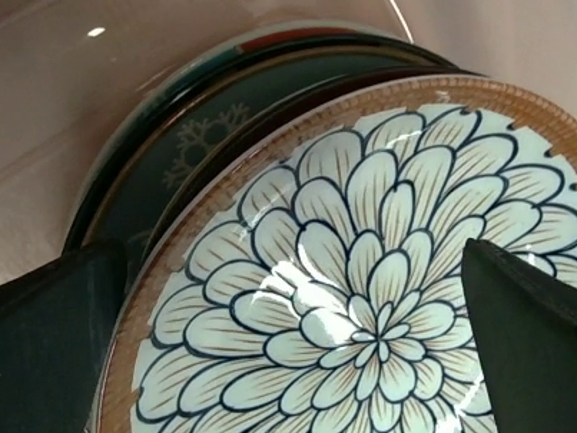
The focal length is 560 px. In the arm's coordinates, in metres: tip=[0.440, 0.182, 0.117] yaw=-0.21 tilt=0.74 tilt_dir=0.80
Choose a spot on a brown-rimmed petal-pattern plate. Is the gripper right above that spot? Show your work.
Brown-rimmed petal-pattern plate: at (382, 310)
Where the gripper would land: (261, 224)
Error right in the picture ≈ 0.048 m
Error up in the picture ≈ -0.043 m
Picture right, in the arm's axes = (cos(yaw), sin(yaw)) = (cos(-0.21), sin(-0.21)) = (0.978, -0.208)
Picture up, in the arm's axes = (-sin(yaw), cos(yaw)) = (0.208, 0.978)
Move = error right * picture right + error up * picture up = 0.048 * (0.978, -0.208) + (-0.043) * (0.208, 0.978) = (0.038, -0.052) m
New position = tip + move = (0.440, 0.182) + (0.038, -0.052) = (0.478, 0.130) m
Length of the move = sqrt(0.038^2 + (-0.052)^2) = 0.064 m
Lined up (within 0.02 m)? 0.064 >= 0.02, so no
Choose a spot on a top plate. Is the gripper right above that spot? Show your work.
Top plate: at (294, 274)
Where the gripper would land: (261, 224)
Error right in the picture ≈ 0.012 m
Error up in the picture ≈ -0.021 m
Picture right, in the arm's axes = (cos(yaw), sin(yaw)) = (cos(-0.21), sin(-0.21)) = (0.978, -0.208)
Picture up, in the arm's axes = (-sin(yaw), cos(yaw)) = (0.208, 0.978)
Move = error right * picture right + error up * picture up = 0.012 * (0.978, -0.208) + (-0.021) * (0.208, 0.978) = (0.007, -0.023) m
New position = tip + move = (0.440, 0.182) + (0.007, -0.023) = (0.447, 0.159) m
Length of the move = sqrt(0.007^2 + (-0.023)^2) = 0.024 m
Lined up (within 0.02 m)? 0.024 >= 0.02, so no
